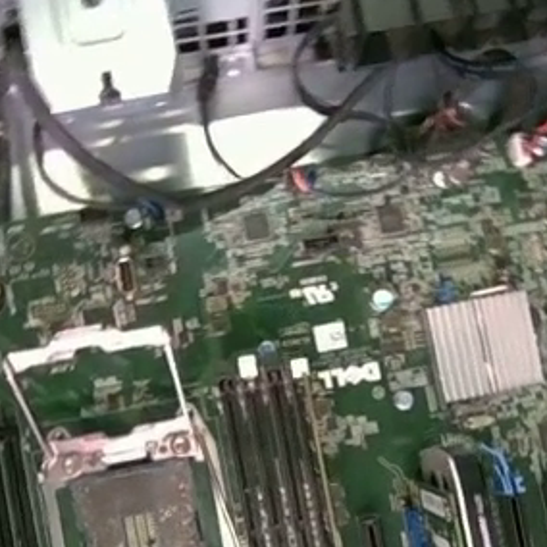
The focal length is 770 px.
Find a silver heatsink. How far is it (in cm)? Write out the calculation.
Pixel: (482, 343)
Edges: (434, 354), (533, 332)
Span in pixels = √((533 - 434)² + (354 - 332)²) = 101 px
Real span ≈ 4.4 cm
Distance from the camera = focal length × real span / span in pixels = 770 × 4.4 / 101 = 33.5 cm
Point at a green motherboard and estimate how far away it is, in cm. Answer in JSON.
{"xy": [382, 286], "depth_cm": 33.1}
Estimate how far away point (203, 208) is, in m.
0.33
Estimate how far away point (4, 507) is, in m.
0.32
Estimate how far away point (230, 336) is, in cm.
33.1
